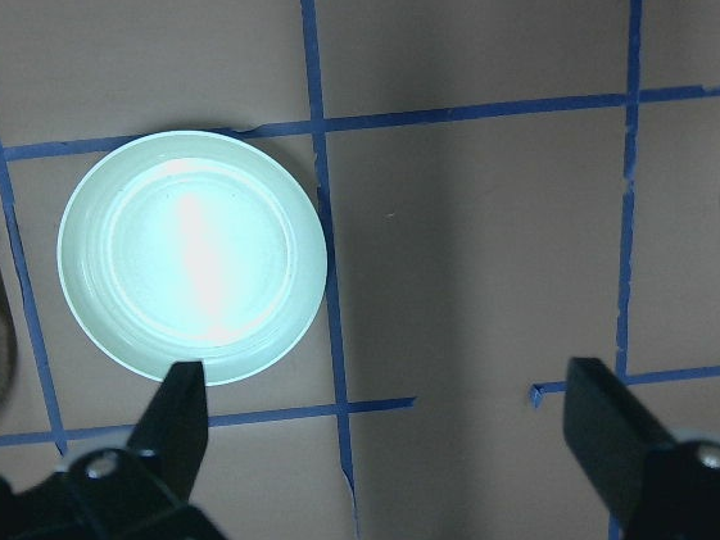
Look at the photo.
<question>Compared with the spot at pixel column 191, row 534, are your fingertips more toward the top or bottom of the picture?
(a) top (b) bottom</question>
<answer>(a)</answer>
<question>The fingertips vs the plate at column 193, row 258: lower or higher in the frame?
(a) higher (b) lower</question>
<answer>(b)</answer>
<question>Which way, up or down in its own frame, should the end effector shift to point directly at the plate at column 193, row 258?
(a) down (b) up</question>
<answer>(a)</answer>
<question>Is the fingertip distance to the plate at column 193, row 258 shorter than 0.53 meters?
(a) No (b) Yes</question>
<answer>(b)</answer>
